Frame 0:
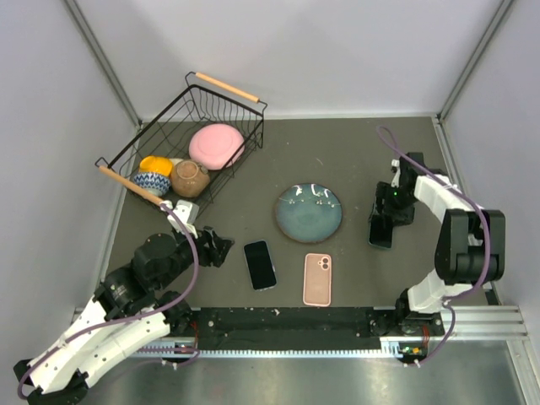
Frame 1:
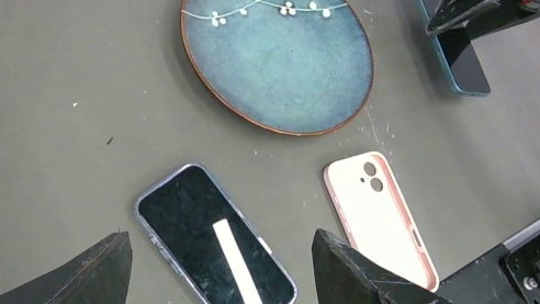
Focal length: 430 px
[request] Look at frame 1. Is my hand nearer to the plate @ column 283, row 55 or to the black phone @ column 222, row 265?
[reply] black phone
